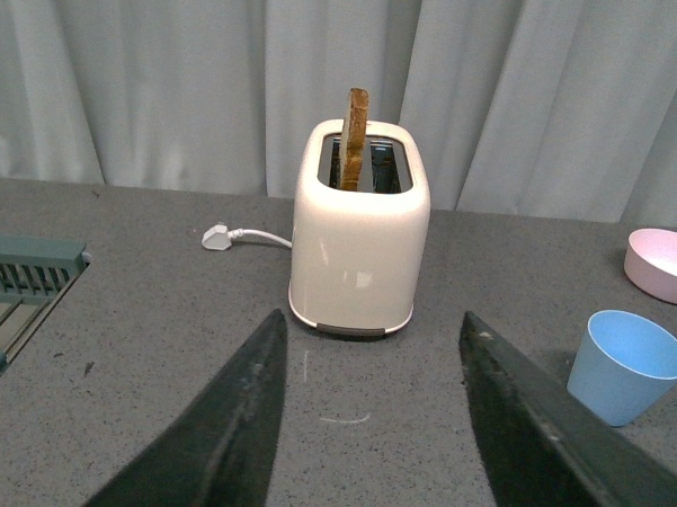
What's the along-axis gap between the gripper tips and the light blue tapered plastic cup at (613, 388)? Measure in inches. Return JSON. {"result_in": 7.2}
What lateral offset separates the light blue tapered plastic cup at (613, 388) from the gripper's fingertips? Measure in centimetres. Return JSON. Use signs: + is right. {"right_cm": 23.0}
